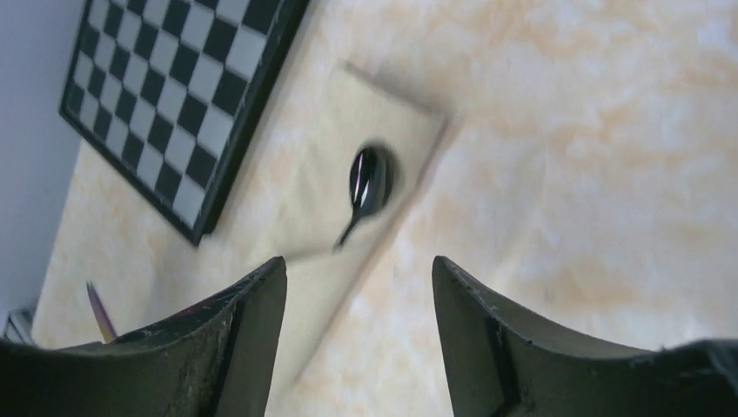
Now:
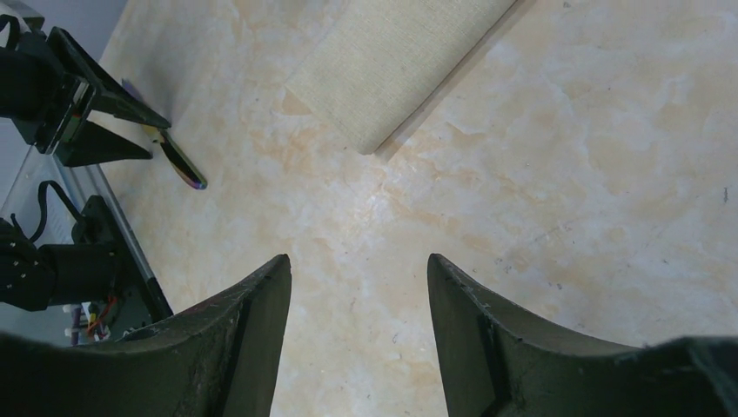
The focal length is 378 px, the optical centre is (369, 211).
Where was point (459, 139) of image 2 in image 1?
[348, 376]
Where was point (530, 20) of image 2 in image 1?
[374, 280]
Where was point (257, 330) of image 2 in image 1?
on the gripper
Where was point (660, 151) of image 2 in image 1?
hidden
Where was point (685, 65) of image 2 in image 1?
hidden
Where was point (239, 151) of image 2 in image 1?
hidden
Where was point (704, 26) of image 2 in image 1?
hidden
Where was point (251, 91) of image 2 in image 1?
hidden
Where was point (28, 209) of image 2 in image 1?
out of view
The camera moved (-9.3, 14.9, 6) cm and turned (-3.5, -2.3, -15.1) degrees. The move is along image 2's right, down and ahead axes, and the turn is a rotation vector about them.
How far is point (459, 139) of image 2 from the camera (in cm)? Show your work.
In image 1: (348, 376)
Lens distortion: small
Without the rotation = (348, 376) rotated by (3.5, 2.3, 15.1) degrees = (325, 340)
Parallax in y = 340 - 139 = 201 px
Pixels from centre = 340 - 211 = 129 px
Depth = (focal length · move down - pixels from centre · move ahead) / parallax = (378 · 14.9 - 129 · 6) / 201 = (5632.2 - 774) / 201 = 4858.2 / 201 = 24.2 cm
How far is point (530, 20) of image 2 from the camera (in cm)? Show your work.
In image 1: (374, 280)
Lens distortion: small
Without the rotation = (374, 280) rotated by (3.5, 2.3, 15.1) degrees = (374, 258)
Parallax in y = 258 - 20 = 238 px
Pixels from centre = 258 - 211 = 47 px
Depth = (focal length · move down - pixels from centre · move ahead) / parallax = (378 · 14.9 - 47 · 6) / 238 = (5632.2 - 282) / 238 = 5350.2 / 238 = 22.5 cm
